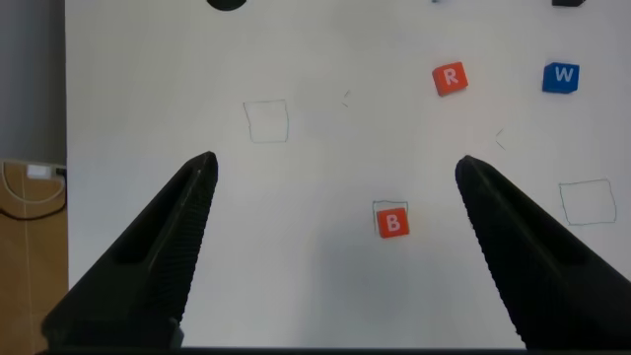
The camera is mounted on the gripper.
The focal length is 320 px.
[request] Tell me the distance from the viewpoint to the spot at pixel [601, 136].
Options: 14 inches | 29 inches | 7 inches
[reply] 14 inches
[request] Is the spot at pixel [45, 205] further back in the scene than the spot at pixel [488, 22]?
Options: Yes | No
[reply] Yes
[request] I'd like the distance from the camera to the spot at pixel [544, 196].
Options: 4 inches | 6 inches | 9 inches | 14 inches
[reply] 14 inches
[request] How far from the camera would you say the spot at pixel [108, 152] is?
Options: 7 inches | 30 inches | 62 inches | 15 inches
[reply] 15 inches
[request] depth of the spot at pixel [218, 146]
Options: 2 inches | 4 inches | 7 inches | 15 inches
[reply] 15 inches
